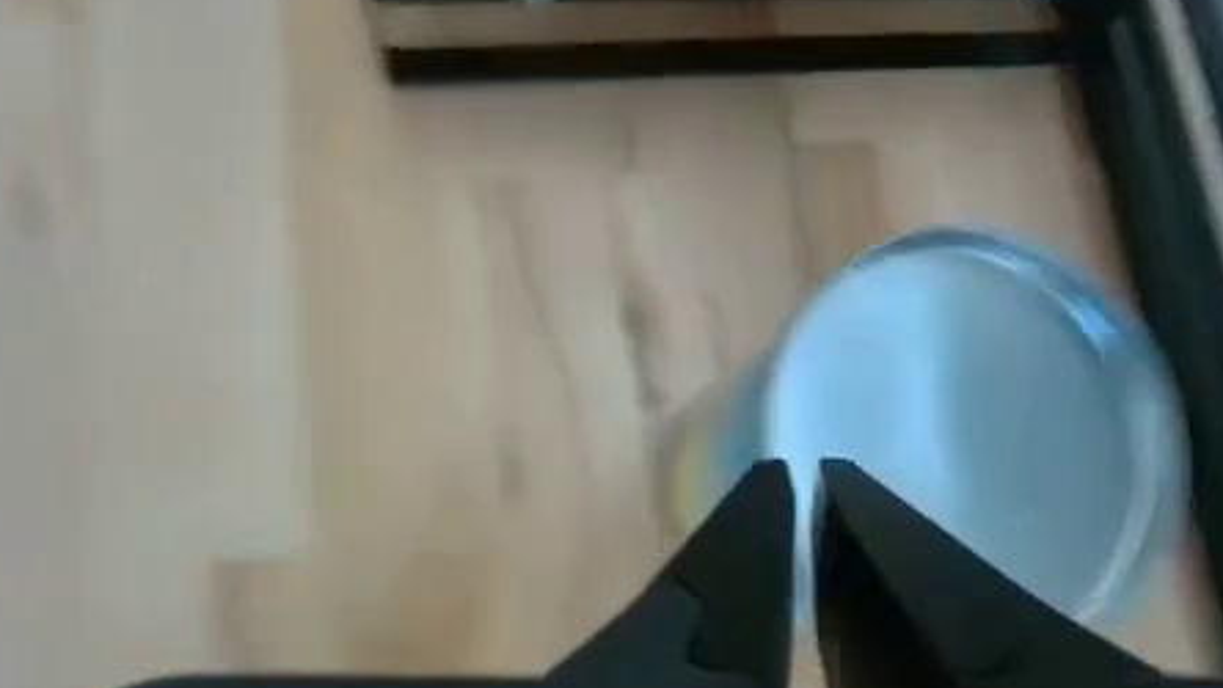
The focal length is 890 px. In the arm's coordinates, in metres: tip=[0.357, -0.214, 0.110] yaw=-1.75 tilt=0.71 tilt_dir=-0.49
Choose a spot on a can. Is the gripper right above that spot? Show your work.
Can: pixel (962, 372)
Where the gripper would land: (643, 563)
Gap right in the image ~ 0.032 m
Gap up in the image ~ 0.022 m
Image right, in the arm's axes = (cos(yaw), sin(yaw)) = (cos(-1.75), sin(-1.75)) = (-0.178, -0.984)
Image up, in the arm's axes = (-sin(yaw), cos(yaw)) = (0.984, -0.178)
Move = gap right * image right + gap up * image up = 0.032 * (-0.178, -0.984) + 0.022 * (0.984, -0.178) = (0.016, -0.035) m
Goal = tip + move = (0.357, -0.214) + (0.016, -0.035) = (0.373, -0.249) m
Distance to move = sqrt(0.016**2 + (-0.035)**2) = 0.038 m
Lined up (within 0.02 m)? 0.038 >= 0.02, so no
